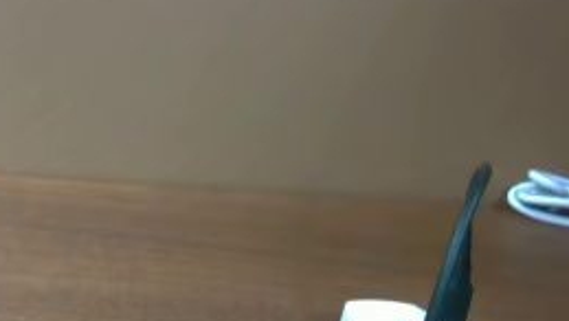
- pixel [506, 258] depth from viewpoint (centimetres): 59
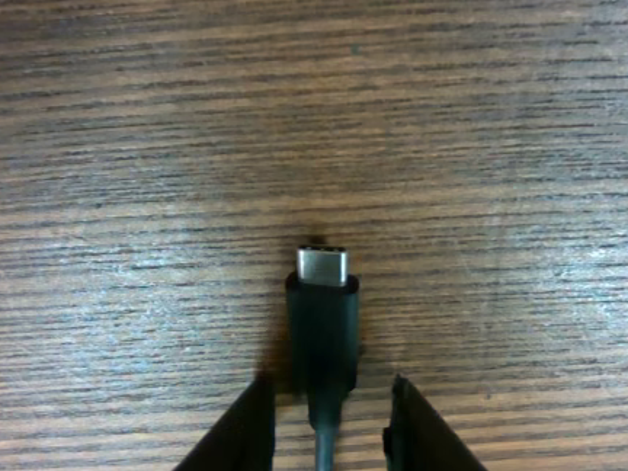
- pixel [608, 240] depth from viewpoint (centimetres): 8
